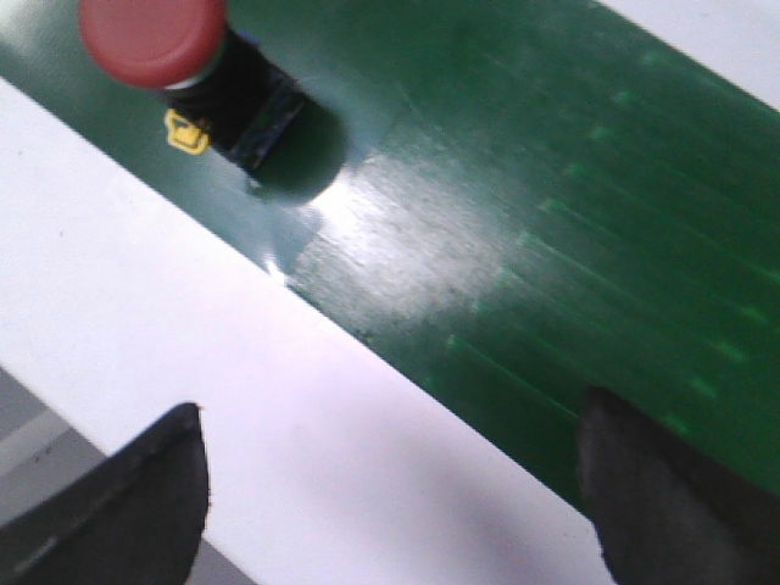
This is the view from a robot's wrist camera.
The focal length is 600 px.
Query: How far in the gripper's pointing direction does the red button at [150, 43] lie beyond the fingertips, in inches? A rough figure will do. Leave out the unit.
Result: 3
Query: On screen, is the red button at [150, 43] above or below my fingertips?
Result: Above.
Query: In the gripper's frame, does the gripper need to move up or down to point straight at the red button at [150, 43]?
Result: up
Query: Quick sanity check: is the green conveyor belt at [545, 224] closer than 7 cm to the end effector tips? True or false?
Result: False.
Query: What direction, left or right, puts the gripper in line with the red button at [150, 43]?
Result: left
